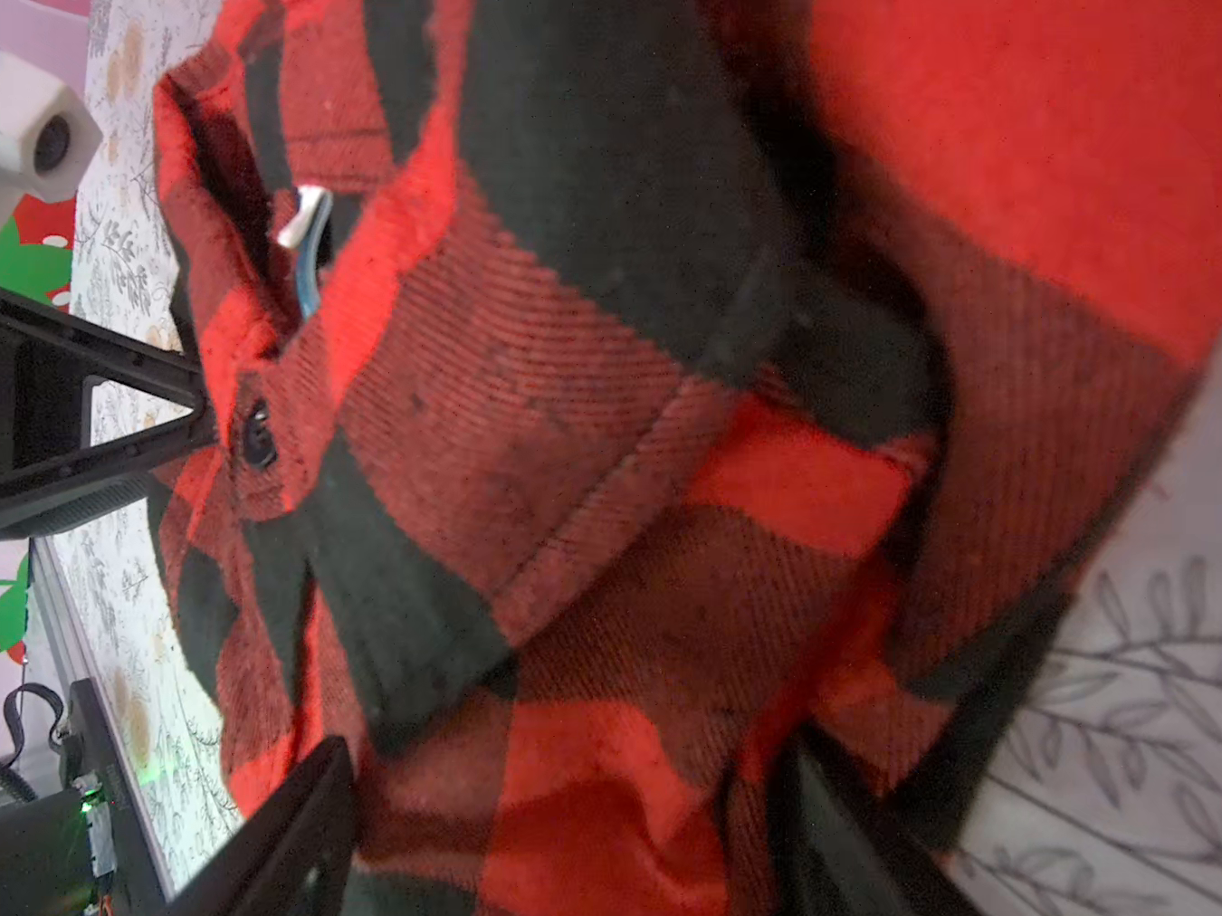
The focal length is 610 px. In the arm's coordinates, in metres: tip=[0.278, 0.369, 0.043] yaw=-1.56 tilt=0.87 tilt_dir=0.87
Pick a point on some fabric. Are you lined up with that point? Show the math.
Fabric: at (653, 109)
Spot straight below the gripper: (563, 774)
Error right in the picture ≈ 0.033 m
Error up in the picture ≈ 0.078 m
Picture right, in the arm's axes = (cos(yaw), sin(yaw)) = (cos(-1.56), sin(-1.56)) = (0.011, -1.000)
Picture up, in the arm's axes = (-sin(yaw), cos(yaw)) = (1.000, 0.011)
Move = error right × picture right + error up × picture up = 0.033 × (0.011, -1.000) + 0.078 × (1.000, 0.011) = (0.078, -0.032) m
New position = tip + move = (0.278, 0.369) + (0.078, -0.032) = (0.356, 0.337) m
Length of the move = √(0.078² + (-0.032)²) = 0.084 m
Lined up (within 0.02 m)? 0.084 ≥ 0.02, so no
